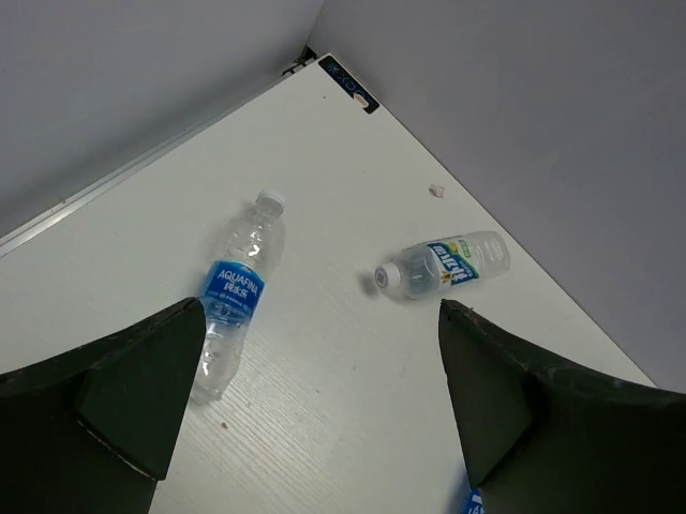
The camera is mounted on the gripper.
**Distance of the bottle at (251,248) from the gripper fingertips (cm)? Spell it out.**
Twenty-eight centimetres

